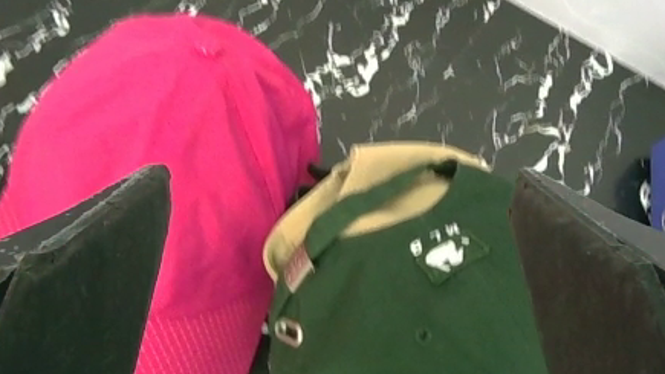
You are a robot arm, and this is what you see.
When the pink hat at pixel x=179, y=90 is spotted before the green hat at pixel x=407, y=361 during a straight side-to-side glance across the photo, toward which side, right or left, is the glance moving? right
If the wrist camera were aimed at the pink hat at pixel x=179, y=90, which way should it pan to aim at the green hat at pixel x=407, y=361, right or left? right
